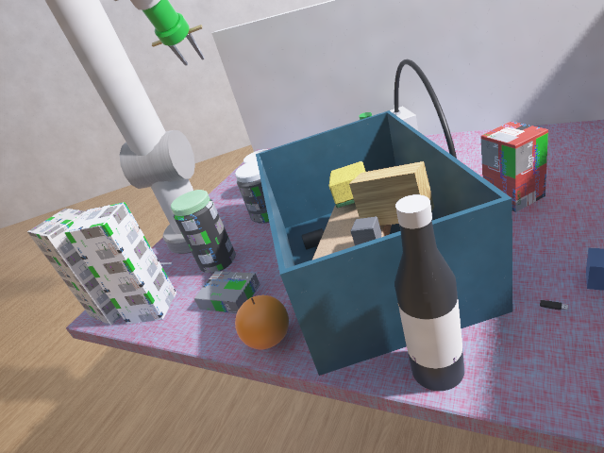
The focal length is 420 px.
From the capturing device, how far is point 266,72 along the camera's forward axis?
3.691 ft

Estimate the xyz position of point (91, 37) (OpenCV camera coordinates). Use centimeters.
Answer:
(-33.5, -30.1, 66.2)

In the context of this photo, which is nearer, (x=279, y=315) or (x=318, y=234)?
(x=279, y=315)

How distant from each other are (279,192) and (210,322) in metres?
0.279

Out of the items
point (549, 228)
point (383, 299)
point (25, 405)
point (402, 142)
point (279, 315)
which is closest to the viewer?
point (383, 299)

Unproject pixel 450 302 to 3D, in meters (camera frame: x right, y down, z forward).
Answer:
(0.144, 0.074, 0.404)

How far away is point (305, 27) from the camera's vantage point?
1013 mm

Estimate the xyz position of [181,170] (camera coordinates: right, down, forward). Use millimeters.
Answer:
(-232, -108, 803)

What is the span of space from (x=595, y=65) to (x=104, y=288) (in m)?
1.010

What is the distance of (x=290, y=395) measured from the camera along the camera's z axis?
4.744 ft

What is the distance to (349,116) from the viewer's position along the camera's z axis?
3.618 ft

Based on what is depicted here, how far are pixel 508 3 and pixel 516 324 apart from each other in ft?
2.158

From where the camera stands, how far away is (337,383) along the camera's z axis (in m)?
0.512

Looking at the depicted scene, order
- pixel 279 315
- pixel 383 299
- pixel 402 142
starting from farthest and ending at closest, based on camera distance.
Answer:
pixel 402 142
pixel 279 315
pixel 383 299

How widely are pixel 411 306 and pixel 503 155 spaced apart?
1.262 ft

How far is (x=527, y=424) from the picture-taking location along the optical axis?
414mm

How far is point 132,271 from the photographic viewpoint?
65.5 centimetres

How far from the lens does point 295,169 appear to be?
2.587 ft

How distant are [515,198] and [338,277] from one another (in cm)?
39.6

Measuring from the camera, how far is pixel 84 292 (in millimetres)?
703

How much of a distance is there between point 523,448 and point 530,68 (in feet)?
3.158
